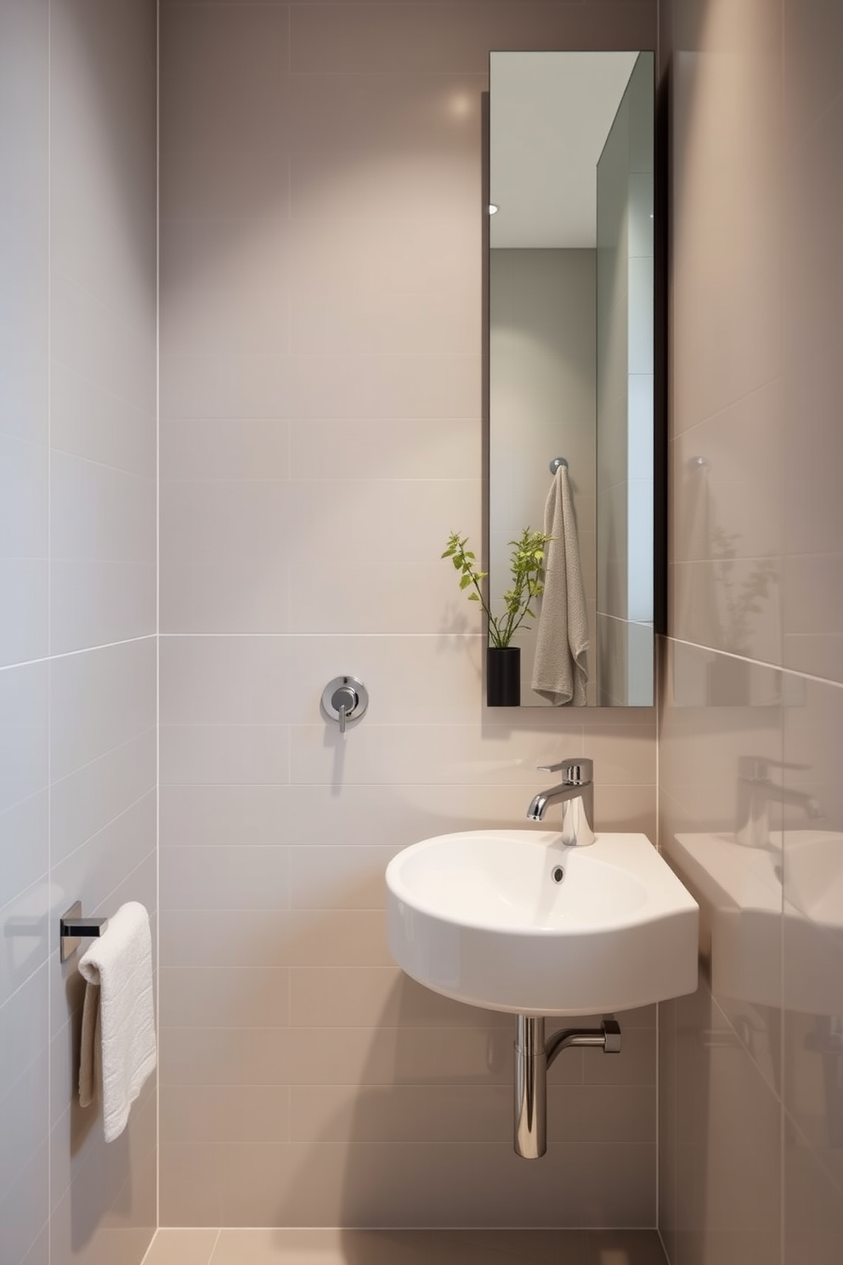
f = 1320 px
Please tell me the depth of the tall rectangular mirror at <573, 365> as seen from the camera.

Depth: 208.9 cm.

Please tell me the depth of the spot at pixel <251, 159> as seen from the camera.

Depth: 212.0 cm.

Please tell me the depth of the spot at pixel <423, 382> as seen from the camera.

Depth: 212.9 cm.

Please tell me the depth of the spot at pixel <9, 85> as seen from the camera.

Depth: 157.2 cm.

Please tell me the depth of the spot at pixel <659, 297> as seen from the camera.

Depth: 204.6 cm.

